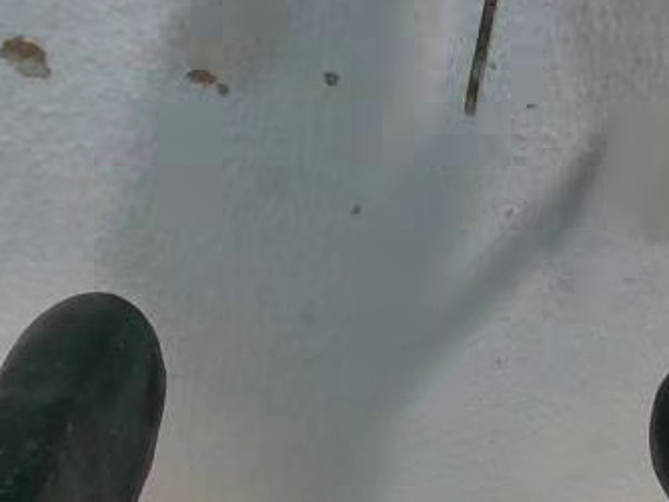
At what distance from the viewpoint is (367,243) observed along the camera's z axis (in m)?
0.214

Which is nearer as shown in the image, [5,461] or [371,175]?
[5,461]

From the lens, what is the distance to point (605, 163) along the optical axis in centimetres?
22.7

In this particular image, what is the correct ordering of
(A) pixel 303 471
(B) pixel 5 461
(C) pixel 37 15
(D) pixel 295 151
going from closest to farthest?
(B) pixel 5 461
(C) pixel 37 15
(D) pixel 295 151
(A) pixel 303 471

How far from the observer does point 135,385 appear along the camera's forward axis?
0.091m

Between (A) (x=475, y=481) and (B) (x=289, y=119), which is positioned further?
(A) (x=475, y=481)

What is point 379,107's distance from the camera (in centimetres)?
19.7

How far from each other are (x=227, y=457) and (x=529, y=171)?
0.117 metres

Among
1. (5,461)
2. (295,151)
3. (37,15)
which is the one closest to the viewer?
(5,461)

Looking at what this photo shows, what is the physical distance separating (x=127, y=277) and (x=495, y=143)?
0.098m

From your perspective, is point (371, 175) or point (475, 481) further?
point (475, 481)

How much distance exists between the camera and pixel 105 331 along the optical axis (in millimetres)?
92

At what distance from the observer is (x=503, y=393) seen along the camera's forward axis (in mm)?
257

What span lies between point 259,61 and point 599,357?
15.1cm

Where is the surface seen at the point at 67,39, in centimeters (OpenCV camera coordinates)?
(-5.4, -4.2, 17.0)

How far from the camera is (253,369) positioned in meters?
0.221

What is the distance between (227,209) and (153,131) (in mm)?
26

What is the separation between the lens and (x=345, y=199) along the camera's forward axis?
0.674 ft

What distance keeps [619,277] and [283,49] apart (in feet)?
0.426

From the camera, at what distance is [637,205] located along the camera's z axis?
0.238m

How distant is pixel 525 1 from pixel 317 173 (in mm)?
63

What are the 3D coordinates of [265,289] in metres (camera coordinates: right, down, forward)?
(-0.018, 0.010, 0.210)

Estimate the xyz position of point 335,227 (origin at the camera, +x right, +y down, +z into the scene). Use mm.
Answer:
(0, -6, 208)
